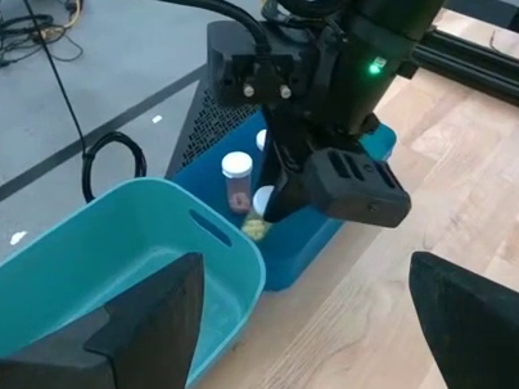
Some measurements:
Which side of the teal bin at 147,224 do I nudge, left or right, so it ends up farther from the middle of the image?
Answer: right
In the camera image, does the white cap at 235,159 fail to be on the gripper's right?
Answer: yes
